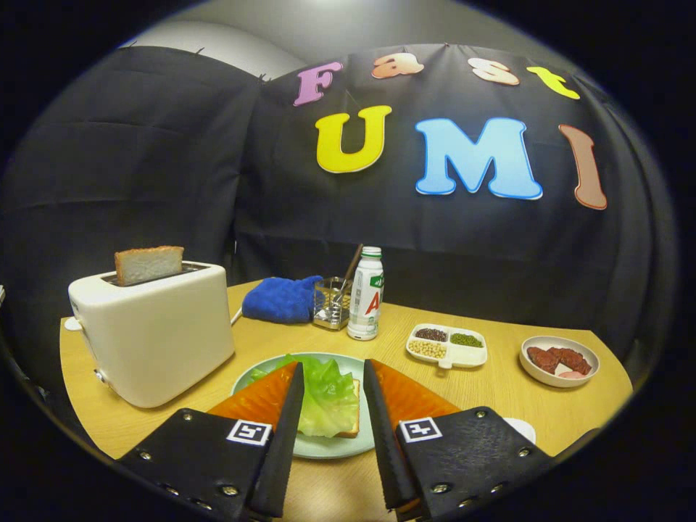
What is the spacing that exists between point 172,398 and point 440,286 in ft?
2.182

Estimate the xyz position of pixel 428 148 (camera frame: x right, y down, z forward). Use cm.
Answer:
(24.2, -38.4, 60.8)

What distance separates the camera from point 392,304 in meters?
0.703

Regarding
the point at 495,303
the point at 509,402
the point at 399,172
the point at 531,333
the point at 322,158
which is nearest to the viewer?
the point at 509,402

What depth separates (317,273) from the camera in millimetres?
835

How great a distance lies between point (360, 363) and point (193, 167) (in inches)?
42.05

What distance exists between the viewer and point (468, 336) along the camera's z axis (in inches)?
17.41

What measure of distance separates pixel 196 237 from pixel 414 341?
97.6 centimetres

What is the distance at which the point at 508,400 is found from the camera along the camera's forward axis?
22.3cm

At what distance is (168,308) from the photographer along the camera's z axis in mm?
198

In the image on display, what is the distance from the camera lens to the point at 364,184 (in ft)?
2.381

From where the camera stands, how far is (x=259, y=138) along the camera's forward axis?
94.7 centimetres

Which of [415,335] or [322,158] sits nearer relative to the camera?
[415,335]

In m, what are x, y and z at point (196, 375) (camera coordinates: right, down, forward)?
(-0.201, 0.175, 0.233)

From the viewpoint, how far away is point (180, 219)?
811 mm

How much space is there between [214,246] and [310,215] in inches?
20.55

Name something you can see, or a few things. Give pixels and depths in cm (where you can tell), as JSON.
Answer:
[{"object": "bottle", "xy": [365, 293], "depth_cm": 44.5}, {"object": "toaster", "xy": [155, 334], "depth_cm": 17.6}, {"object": "table", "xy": [488, 391], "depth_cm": 25.8}, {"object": "greens", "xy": [328, 395]}, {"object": "plate", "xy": [328, 446], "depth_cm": 17.0}]

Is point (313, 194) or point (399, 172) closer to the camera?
point (399, 172)
